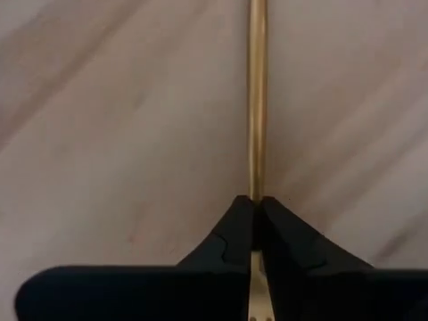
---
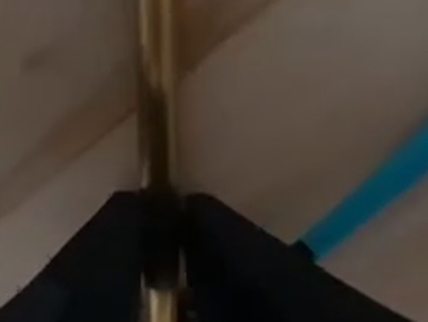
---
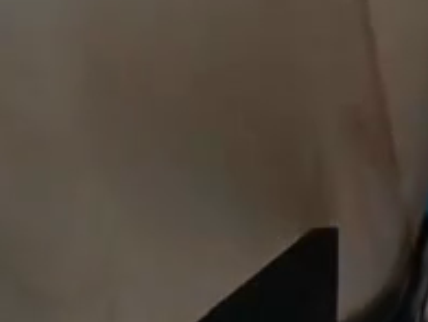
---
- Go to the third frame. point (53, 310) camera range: 0.13m
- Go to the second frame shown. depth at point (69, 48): 0.09m
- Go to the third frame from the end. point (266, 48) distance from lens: 0.10m
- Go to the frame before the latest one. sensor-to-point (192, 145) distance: 0.09m
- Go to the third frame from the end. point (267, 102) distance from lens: 0.10m
